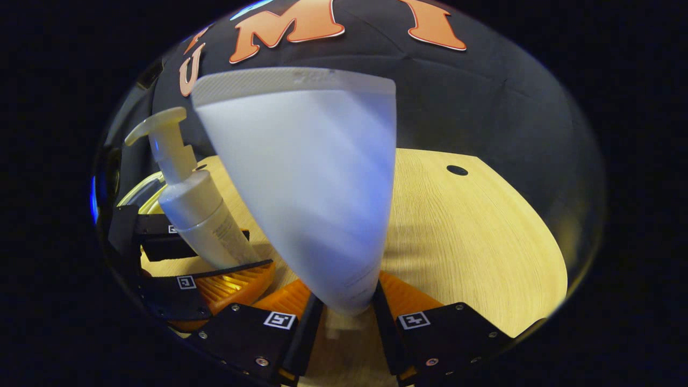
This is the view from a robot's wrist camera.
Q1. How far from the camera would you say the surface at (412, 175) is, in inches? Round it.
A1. 13 inches

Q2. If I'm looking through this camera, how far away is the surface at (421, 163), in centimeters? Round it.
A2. 37 centimeters

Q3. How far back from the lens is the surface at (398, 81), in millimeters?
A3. 309 millimeters

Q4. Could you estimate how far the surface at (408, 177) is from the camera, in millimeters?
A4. 319 millimeters

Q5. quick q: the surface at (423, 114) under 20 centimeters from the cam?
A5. No

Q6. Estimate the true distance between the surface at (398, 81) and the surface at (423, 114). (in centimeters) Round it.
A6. 12 centimeters

